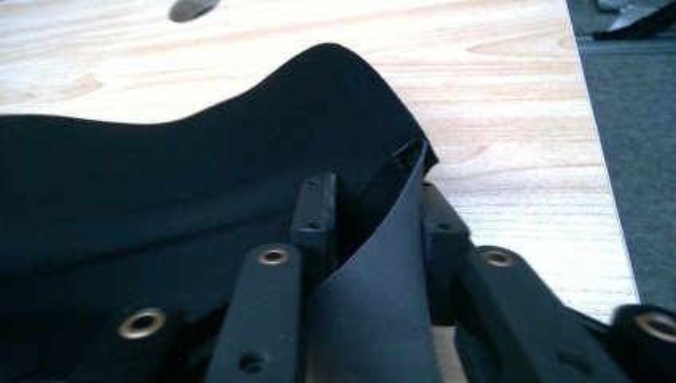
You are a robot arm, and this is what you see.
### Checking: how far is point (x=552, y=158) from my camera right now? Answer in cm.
13.2

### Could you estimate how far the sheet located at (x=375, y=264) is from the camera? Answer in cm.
7.3

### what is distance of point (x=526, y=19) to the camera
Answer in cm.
17.2

